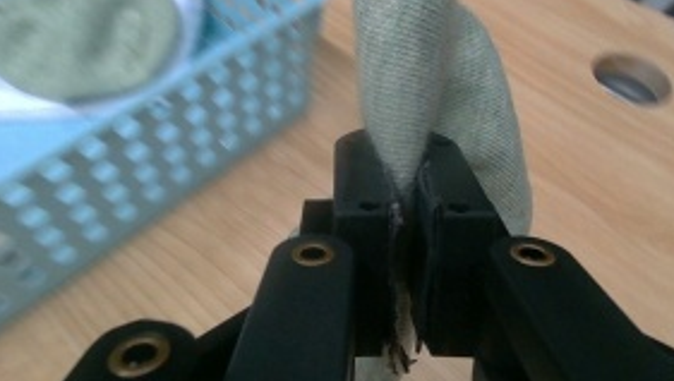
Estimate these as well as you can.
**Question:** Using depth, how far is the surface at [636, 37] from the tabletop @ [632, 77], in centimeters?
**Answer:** 3.9 centimeters

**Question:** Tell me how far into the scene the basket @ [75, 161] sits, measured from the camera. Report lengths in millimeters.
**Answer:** 193 millimeters

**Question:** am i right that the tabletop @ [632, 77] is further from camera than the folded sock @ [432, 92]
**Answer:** yes

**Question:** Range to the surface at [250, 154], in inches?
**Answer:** 11.2 inches

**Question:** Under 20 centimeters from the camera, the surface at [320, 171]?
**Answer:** no

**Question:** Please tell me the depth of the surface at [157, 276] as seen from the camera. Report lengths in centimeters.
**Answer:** 24.3 centimeters

